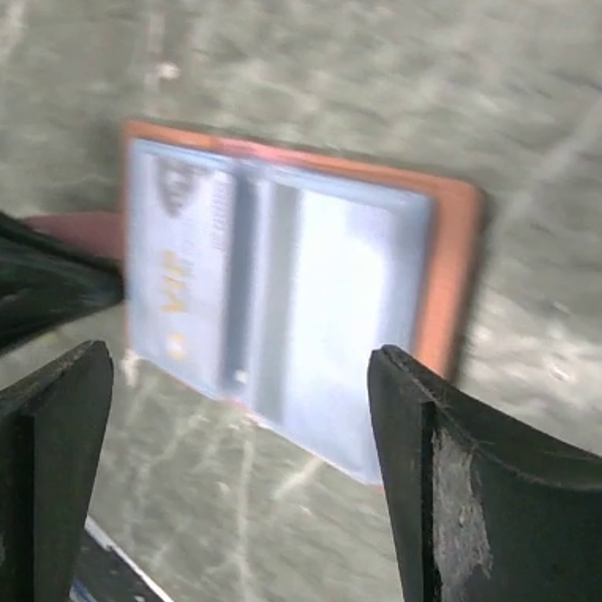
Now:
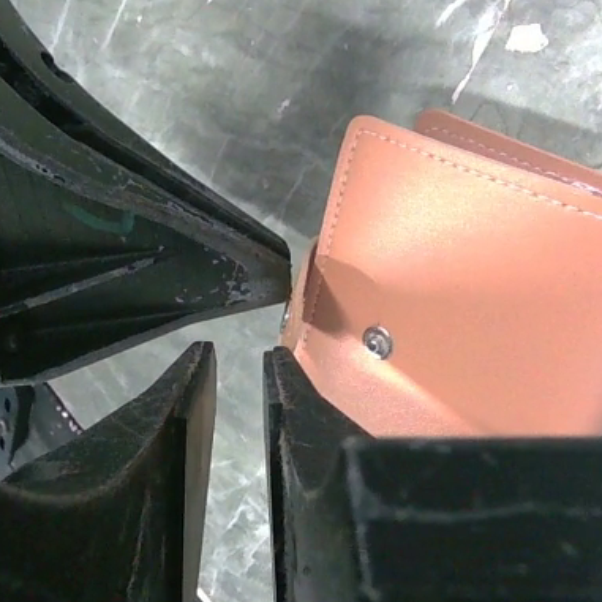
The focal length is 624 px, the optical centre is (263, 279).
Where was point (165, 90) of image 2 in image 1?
[26, 167]
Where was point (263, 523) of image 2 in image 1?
[141, 464]
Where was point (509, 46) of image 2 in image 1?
[162, 77]
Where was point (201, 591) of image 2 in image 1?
[123, 552]
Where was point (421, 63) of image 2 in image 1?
[132, 101]
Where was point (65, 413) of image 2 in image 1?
hidden
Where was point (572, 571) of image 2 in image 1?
on the gripper
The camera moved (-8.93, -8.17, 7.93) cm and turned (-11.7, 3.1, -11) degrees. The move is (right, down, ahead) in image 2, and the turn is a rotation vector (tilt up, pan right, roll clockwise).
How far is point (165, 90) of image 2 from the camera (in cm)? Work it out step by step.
Same point in image 1: (26, 167)
Lens distortion: small
Without the rotation = (26, 167) rotated by (11.7, -3.1, 11) degrees = (10, -27)
Shift in x = 10 - 165 = -155 px
Pixels from centre = 10 - 263 = -253 px
Depth = (focal length * move right - pixels from centre * move ahead) / shift = (624 * (-8.93) - (-253) * 7.93) / (-155) = (-5572.32 - (-2006.29)) / (-155) = -3566.03 / (-155) = 23.0 cm
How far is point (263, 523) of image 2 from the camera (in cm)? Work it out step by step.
Same point in image 1: (141, 464)
Lens distortion: small
Without the rotation = (141, 464) rotated by (11.7, -3.1, 11) degrees = (90, 305)
Shift in y = 305 - 523 = -218 px
Pixels from centre = 305 - 279 = 26 px
Depth = (focal length * move down - pixels from centre * move ahead) / shift = (624 * (-8.17) - 26 * 7.93) / (-218) = (-5098.08 - 206.18) / (-218) = -5304.26 / (-218) = 24.3 cm
